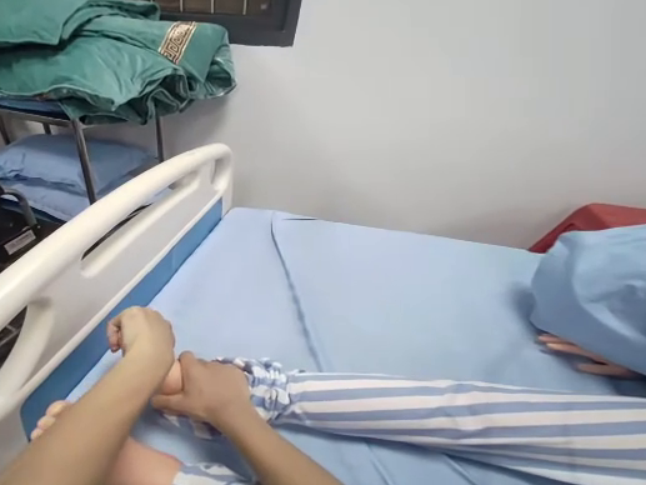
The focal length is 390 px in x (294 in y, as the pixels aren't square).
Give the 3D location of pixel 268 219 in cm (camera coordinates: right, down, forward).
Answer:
(-15.2, -8.2, 102.0)

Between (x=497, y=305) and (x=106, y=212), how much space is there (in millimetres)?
778

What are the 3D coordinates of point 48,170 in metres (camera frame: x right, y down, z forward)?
(-0.927, -0.329, 1.135)

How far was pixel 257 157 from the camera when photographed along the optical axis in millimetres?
1628

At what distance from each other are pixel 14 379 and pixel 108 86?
2.580 feet

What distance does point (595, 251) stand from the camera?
0.760 metres

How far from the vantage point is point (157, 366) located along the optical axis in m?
0.337

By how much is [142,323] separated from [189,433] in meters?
0.220

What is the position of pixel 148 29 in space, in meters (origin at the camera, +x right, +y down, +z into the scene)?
(-0.422, -0.681, 0.877)

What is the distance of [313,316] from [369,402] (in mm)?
240

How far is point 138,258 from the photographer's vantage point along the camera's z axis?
53.6cm

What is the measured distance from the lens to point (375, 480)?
18.97 inches

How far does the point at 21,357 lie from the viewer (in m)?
0.353

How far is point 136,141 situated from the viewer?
4.535 ft

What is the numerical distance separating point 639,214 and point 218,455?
1537 mm

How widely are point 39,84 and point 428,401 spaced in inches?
44.12

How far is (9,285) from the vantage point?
0.977 ft

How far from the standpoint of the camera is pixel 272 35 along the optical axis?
47.23 inches
